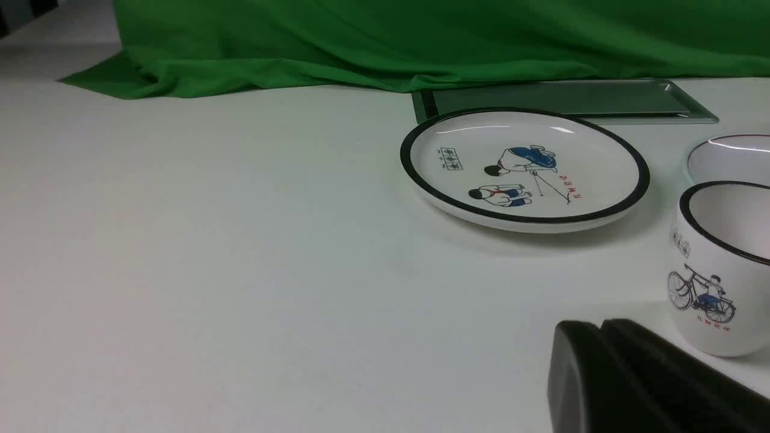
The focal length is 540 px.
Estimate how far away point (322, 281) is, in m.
0.353
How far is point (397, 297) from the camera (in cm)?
34.0
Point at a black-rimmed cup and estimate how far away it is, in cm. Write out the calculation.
Position in the image: (717, 287)
Edges: (718, 181), (718, 355)
Apparent size = 355 - 181 = 174 px
Physical size ≈ 9.2 cm
Distance = focal length · physical size / apparent size = 540 · 9.2 / 174 = 28.6 cm
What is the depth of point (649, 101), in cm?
58.9
